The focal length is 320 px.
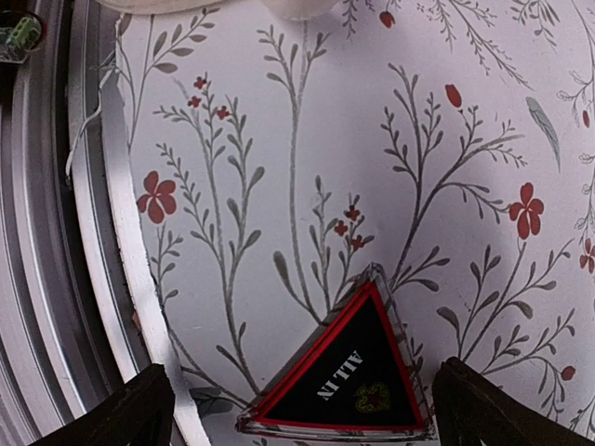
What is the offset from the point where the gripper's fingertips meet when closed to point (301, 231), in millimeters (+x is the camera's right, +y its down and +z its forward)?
(-1, -49, 0)

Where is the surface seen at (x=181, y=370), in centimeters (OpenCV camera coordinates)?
(-3.9, 4.9, 9.2)

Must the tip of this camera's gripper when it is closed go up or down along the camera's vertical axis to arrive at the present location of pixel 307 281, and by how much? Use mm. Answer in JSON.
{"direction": "up", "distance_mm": 35}

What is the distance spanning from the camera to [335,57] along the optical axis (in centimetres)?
9.5

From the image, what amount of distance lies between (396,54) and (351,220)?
6.0 centimetres

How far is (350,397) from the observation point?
0.299 feet

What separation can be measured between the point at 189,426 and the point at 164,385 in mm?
20

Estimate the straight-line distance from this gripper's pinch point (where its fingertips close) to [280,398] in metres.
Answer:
0.009

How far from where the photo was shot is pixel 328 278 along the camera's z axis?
0.094 m

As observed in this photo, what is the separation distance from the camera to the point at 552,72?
0.098 m

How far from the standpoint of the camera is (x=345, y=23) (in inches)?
3.73

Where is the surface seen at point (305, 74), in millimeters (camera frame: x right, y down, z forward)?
(2, -47, 94)

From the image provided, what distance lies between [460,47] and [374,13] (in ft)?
0.115

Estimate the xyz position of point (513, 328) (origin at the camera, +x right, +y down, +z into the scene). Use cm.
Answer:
(8.0, 4.0, 9.5)

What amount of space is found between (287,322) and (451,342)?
56mm

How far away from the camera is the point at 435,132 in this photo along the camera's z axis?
0.313 feet

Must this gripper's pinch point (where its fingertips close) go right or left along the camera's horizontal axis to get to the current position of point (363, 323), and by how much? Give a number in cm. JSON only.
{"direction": "right", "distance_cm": 1.8}

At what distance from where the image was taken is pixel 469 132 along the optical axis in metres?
0.096

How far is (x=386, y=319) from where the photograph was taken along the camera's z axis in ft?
0.302

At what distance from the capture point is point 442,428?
0.088m

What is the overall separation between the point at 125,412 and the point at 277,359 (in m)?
0.049

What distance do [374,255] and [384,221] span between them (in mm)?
11
